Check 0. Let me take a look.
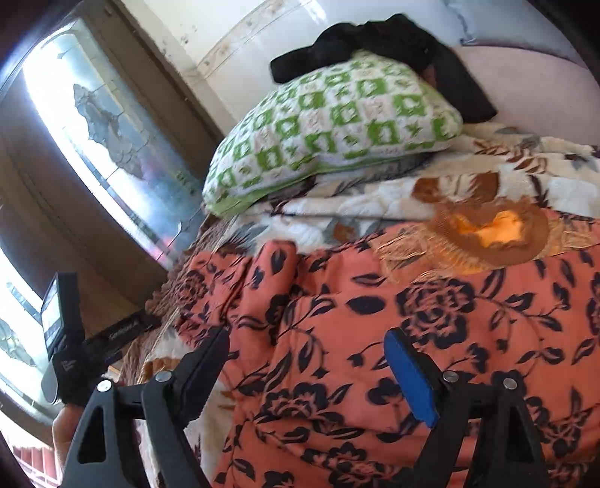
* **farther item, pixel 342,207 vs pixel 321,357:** Pixel 342,207.
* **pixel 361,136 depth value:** 25.2 centimetres.
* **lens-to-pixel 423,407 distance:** 6.1 centimetres.
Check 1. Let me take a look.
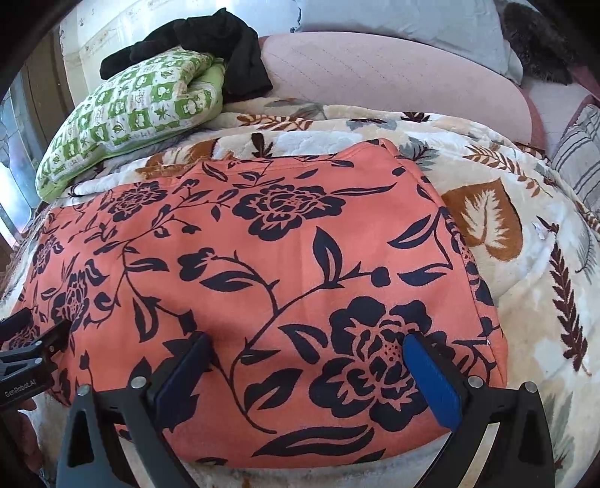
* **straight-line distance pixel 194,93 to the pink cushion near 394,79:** 35.9 centimetres.
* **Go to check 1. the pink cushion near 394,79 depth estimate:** 30.1 centimetres.
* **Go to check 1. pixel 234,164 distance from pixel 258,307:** 18.0 centimetres.
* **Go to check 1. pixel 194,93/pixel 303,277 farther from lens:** Pixel 194,93.
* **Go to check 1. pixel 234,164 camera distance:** 22.3 centimetres.
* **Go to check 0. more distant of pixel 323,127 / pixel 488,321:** Pixel 323,127.
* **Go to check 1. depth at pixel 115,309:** 10.3 centimetres.
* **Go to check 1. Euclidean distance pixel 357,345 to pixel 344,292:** 2.7 centimetres.
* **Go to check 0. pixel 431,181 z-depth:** 21.8 centimetres.
